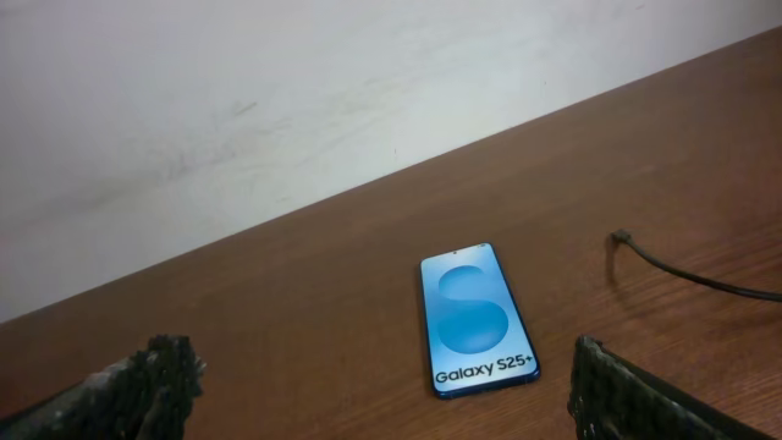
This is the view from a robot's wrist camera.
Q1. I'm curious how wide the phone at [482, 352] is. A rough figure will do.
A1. Around 7 centimetres, I'd say.

